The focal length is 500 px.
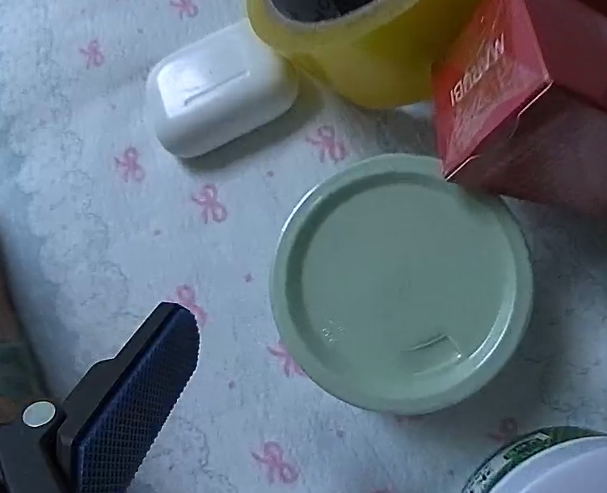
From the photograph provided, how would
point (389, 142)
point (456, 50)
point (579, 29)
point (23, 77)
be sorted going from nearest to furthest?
1. point (579, 29)
2. point (456, 50)
3. point (389, 142)
4. point (23, 77)

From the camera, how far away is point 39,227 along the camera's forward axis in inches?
7.51

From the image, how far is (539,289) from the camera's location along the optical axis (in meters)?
0.151

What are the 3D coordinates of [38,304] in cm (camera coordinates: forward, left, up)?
(18.5, 11.1, -2.7)

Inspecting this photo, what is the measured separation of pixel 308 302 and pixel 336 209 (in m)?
0.026

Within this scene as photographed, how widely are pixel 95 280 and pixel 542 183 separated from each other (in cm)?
15.9

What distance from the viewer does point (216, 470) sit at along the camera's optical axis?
6.29 inches

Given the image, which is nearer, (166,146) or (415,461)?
(415,461)

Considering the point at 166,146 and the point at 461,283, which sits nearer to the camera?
the point at 461,283

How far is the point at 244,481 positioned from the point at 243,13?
7.06 inches

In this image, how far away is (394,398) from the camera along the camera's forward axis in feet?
0.406

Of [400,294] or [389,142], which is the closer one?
[400,294]

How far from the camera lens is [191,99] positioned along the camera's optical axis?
173 millimetres

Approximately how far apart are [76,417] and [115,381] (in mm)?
12

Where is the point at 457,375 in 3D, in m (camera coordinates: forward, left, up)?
(0.121, -0.038, -0.034)

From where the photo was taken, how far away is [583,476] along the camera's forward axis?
3.72 inches

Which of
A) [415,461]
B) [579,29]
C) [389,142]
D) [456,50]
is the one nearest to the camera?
[579,29]

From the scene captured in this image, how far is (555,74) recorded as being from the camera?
86mm

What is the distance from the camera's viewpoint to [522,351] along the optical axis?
0.488 ft

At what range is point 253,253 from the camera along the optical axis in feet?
0.563

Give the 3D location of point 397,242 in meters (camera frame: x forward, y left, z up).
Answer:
(0.130, -0.024, 0.001)

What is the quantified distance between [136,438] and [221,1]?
176 mm

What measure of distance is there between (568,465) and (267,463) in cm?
9.6
